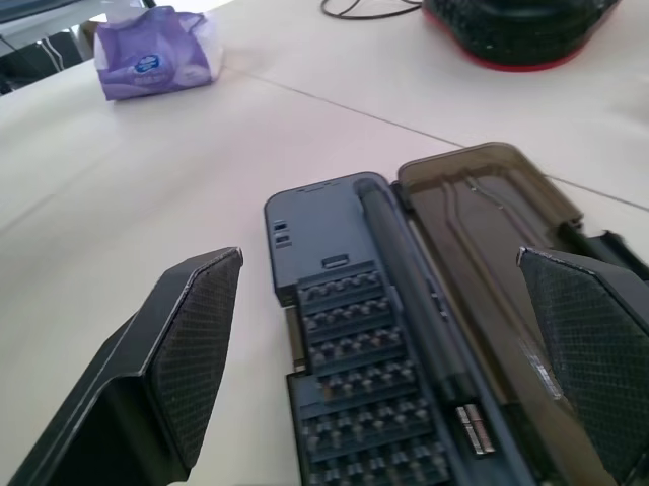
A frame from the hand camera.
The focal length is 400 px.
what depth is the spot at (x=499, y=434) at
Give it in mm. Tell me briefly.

148mm, roughly.

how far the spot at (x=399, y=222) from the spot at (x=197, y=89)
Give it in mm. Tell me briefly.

Estimated: 341mm.

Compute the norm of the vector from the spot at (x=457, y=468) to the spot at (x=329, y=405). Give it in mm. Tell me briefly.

That's roughly 53mm.

